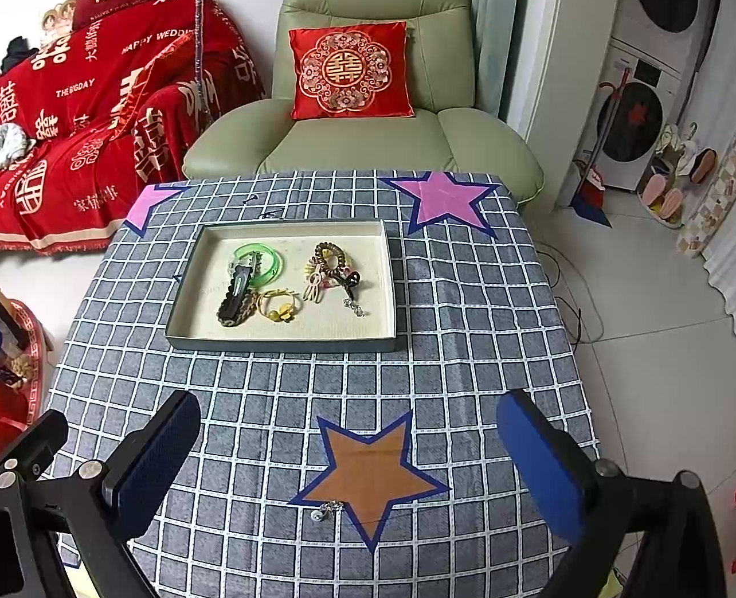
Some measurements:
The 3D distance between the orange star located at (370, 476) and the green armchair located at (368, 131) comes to 91.9 cm.
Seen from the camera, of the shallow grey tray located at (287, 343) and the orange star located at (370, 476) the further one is the shallow grey tray.
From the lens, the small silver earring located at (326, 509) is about 31.2 cm away.
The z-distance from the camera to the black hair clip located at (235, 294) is 45.1 cm.
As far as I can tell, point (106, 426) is 33.9 cm from the camera.
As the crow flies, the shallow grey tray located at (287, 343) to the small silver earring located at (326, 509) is 19.3 cm.
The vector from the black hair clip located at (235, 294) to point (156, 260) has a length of 19.1 cm.
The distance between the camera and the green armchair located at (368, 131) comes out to 95.8 cm.
